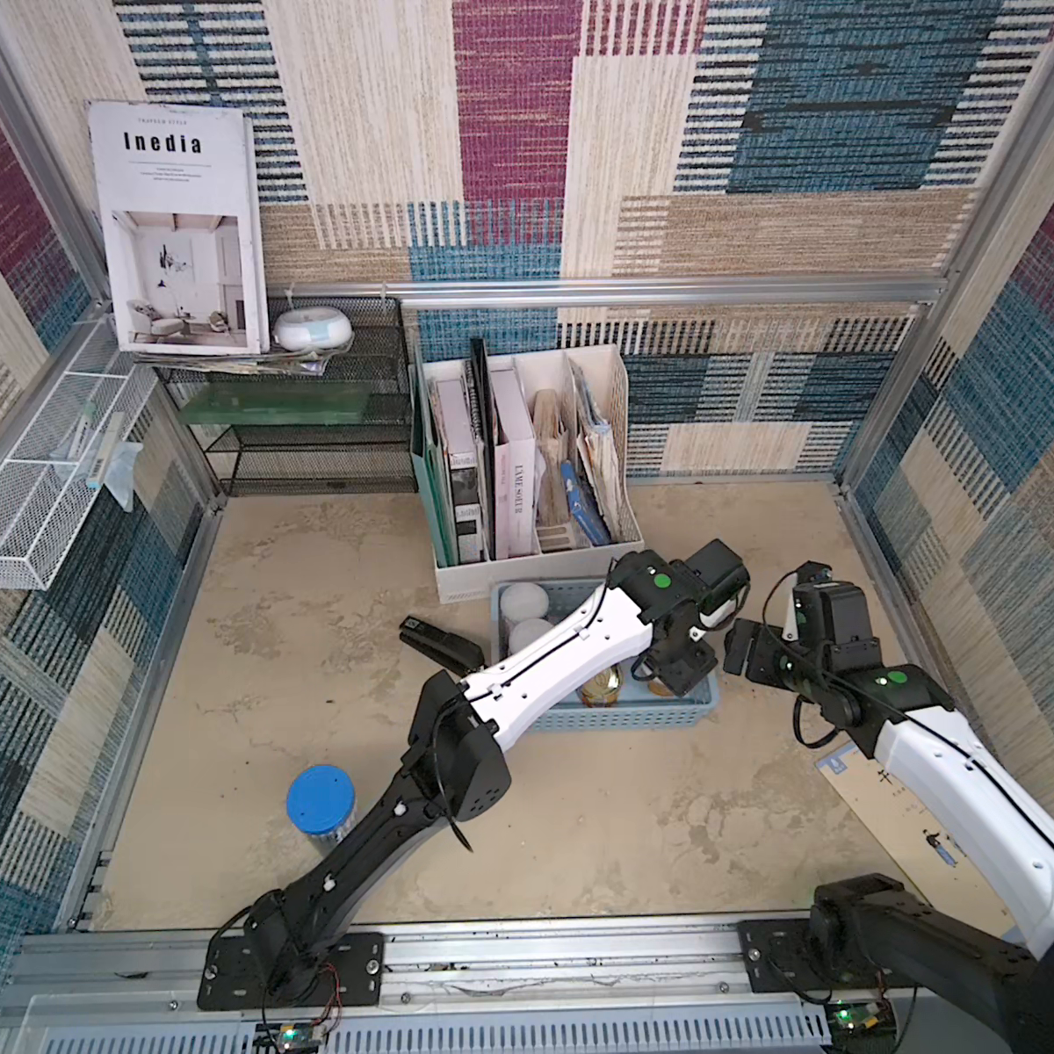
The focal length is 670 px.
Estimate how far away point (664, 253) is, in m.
0.939
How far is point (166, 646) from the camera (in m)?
1.079
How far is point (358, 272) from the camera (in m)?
0.948
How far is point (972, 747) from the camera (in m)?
0.521
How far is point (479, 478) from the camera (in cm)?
93.5
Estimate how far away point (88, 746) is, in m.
0.897
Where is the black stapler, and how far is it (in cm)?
(453, 651), 96.1 cm
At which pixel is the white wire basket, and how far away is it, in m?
(10, 537), 0.711 m
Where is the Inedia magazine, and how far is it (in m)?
(185, 214), 0.782 m
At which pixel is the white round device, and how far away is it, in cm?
(298, 328), 89.6 cm
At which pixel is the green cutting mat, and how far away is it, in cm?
(221, 403), 99.4 cm
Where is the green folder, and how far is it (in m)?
(433, 467), 0.867 m
